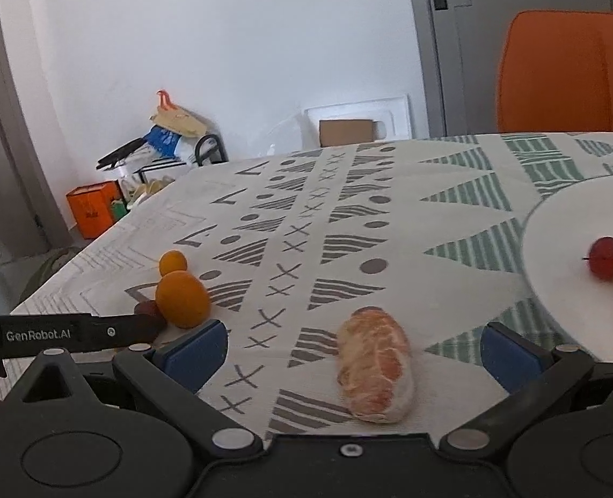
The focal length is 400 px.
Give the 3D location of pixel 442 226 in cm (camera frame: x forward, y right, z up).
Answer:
(29.3, 10.3, 1.7)

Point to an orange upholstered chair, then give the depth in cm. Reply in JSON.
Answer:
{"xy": [609, 72], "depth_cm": 53.3}

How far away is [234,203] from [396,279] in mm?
233

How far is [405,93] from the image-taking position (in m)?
1.560

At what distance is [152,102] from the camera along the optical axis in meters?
1.943

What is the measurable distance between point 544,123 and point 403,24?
1.091m

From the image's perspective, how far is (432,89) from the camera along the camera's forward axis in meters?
1.506

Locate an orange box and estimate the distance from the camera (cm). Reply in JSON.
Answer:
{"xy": [94, 209], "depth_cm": 227.7}

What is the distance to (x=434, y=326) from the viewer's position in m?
0.212

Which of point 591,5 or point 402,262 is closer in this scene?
point 402,262

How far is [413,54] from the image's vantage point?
57.50 inches

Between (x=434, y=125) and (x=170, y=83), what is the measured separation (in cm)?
131.7

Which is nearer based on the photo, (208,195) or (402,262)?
(402,262)

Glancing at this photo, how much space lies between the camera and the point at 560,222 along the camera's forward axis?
21.1 cm

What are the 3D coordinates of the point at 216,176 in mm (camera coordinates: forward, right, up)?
(535, -125, 97)

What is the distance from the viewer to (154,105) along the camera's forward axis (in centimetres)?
195.0

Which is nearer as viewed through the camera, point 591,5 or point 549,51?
point 549,51

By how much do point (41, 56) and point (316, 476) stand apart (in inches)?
114.74

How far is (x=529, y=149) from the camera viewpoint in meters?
0.382
